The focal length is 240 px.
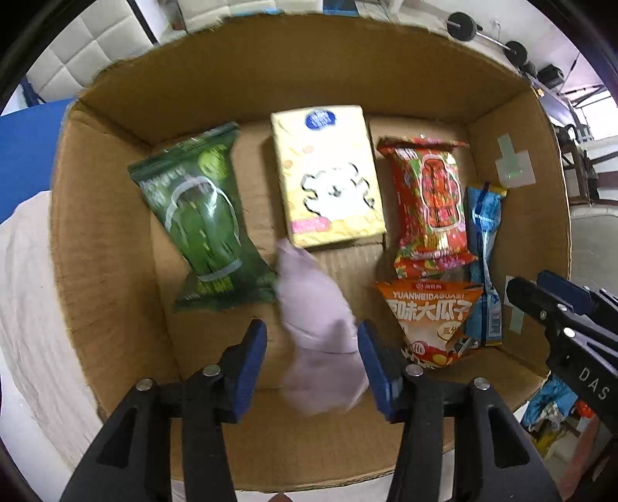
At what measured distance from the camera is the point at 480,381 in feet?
0.199

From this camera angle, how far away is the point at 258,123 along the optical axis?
0.168 metres

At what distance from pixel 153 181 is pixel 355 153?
13.2 centimetres

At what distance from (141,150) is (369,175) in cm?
18.5

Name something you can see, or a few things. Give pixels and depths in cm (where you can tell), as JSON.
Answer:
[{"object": "red packet", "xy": [432, 204], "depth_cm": 15.4}, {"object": "orange packet", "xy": [429, 313], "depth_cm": 14.5}, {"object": "white cloth", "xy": [27, 293]}, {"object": "blue packet", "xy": [482, 263], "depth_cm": 17.3}, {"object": "blue mat", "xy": [27, 146]}, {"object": "blurred purple rolled cloth", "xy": [320, 331], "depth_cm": 15.3}]

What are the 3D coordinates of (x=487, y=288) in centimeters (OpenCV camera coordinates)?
(16.2, 2.6, 17.3)

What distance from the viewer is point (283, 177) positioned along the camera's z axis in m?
0.139

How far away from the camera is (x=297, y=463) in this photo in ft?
0.347

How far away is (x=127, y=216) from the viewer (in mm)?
137

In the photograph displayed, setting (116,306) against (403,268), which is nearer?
(116,306)

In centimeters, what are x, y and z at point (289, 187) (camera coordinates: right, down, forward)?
(-1.3, -4.4, 13.8)

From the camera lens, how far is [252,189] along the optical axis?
0.174m

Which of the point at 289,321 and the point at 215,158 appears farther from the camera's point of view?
the point at 289,321

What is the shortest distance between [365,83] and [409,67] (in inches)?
1.39

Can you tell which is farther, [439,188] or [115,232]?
[439,188]

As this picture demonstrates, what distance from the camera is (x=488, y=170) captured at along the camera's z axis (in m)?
0.170

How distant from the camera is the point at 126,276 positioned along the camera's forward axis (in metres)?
0.132
